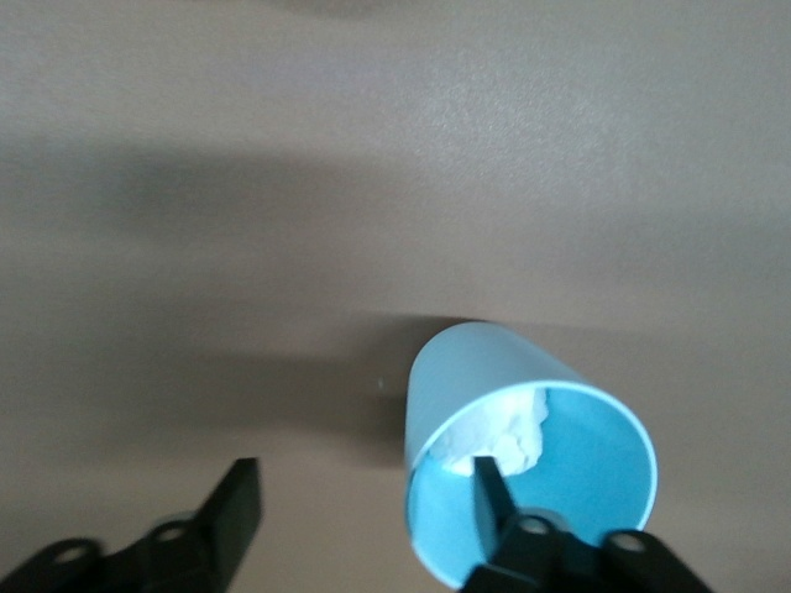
Could you tell me the side and height adjustment to line the gripper up with the blue cup? 0.078m to the right / 0.003m down
